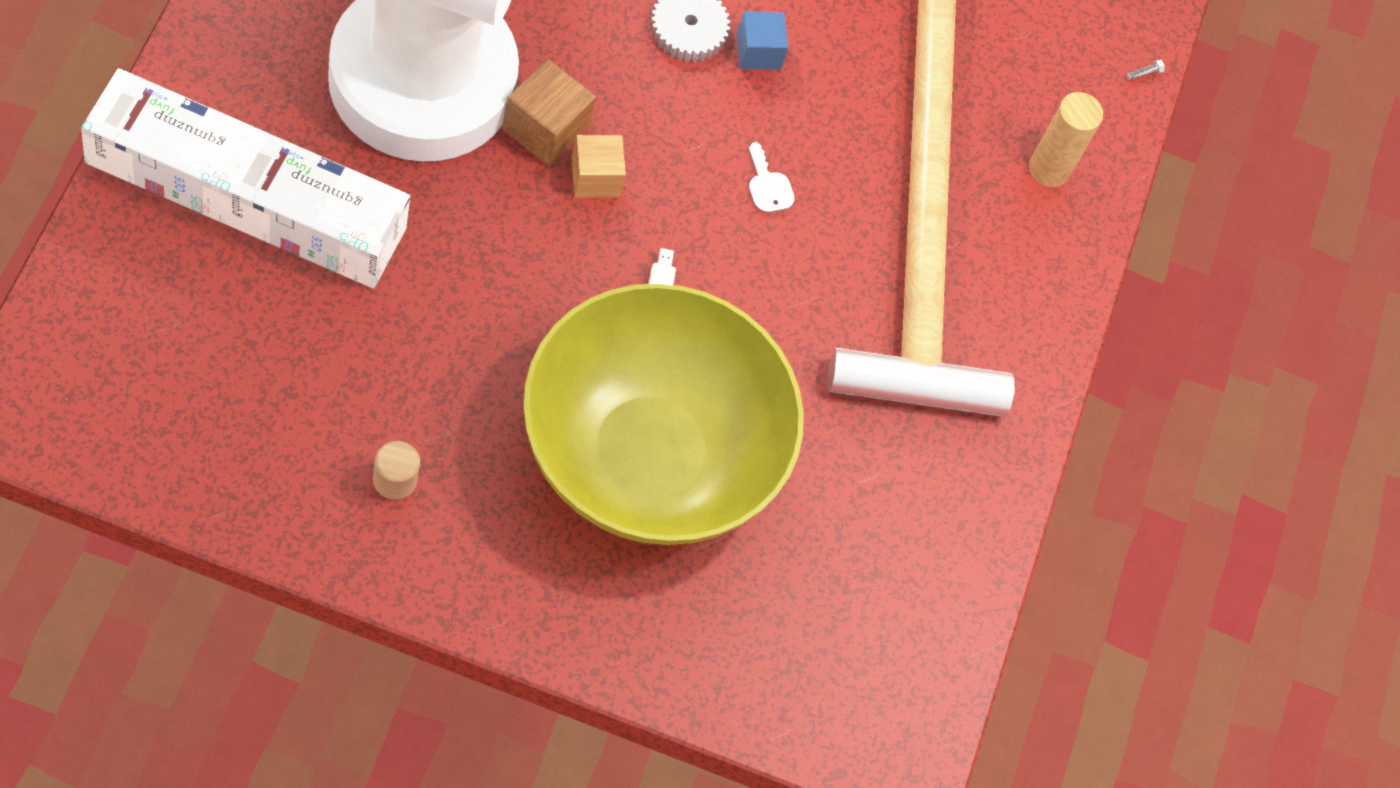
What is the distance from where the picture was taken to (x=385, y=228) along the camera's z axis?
4.951ft

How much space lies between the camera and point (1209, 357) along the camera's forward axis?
255.0 cm

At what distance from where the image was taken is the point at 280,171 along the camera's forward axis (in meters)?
1.514

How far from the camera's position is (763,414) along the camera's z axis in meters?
1.516

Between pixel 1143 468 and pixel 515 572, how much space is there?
114.3 cm

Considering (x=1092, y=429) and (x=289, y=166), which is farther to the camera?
(x=1092, y=429)

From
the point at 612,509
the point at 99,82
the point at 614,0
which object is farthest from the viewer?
the point at 99,82

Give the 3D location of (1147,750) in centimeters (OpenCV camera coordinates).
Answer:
(41.2, 32.9, 235.9)

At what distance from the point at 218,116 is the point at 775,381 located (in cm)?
36.7

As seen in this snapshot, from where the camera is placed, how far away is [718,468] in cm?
151.9

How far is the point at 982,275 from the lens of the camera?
1.612 m

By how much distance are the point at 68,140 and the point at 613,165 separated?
41.00 inches

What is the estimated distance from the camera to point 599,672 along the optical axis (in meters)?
1.458

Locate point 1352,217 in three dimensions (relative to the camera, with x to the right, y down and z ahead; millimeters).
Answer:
(676, -183, 2650)

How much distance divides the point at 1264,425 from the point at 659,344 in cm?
115.4

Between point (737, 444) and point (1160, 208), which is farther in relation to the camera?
point (1160, 208)

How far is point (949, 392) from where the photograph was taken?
5.072 feet
